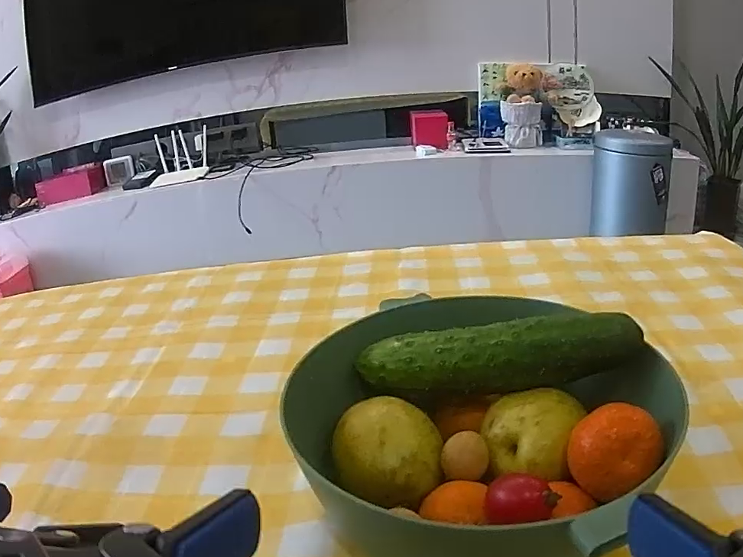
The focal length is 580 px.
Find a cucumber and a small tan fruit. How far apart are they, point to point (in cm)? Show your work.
Cucumber: at (499, 351), depth ~ 30.3 cm
Small tan fruit: at (465, 454), depth ~ 28.4 cm
Gap across the image ~ 5.5 cm
Depth gap = 30.3 - 28.4 = 1.9 cm
Total distance = sqrt(gap across the image**2 + depth gap**2) = sqrt(5.5**2 + 1.9**2) = 5.8 cm
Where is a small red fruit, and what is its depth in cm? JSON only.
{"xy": [518, 499], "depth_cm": 24.3}
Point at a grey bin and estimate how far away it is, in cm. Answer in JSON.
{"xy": [629, 183], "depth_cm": 161.5}
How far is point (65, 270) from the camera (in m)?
1.75
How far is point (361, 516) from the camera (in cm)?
21.4
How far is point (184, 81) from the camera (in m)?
1.73
